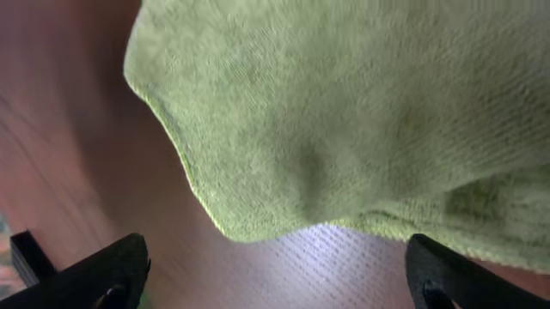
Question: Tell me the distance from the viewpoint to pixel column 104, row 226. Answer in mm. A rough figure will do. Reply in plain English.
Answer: The image puts pixel column 104, row 226 at a depth of 268 millimeters.

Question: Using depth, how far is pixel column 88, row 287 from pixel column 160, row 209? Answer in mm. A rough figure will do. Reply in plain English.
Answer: Pixel column 88, row 287 and pixel column 160, row 209 are 151 millimeters apart.

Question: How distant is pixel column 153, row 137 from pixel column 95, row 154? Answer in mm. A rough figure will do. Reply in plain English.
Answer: The Euclidean distance from pixel column 95, row 154 to pixel column 153, row 137 measures 90 millimeters.

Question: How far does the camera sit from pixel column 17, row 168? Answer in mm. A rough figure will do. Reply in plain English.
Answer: From the viewpoint of this photo, pixel column 17, row 168 is 373 millimeters away.

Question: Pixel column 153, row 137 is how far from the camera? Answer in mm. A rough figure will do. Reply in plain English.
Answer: In this image, the depth of pixel column 153, row 137 is roughly 197 millimeters.

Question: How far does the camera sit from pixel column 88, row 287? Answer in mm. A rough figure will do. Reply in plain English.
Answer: From the lens, pixel column 88, row 287 is about 66 millimeters away.

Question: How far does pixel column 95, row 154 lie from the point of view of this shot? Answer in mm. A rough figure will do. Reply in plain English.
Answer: From the lens, pixel column 95, row 154 is about 248 millimeters away.

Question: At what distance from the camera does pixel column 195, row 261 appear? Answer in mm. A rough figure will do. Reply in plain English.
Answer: From the viewpoint of this photo, pixel column 195, row 261 is 201 millimeters away.

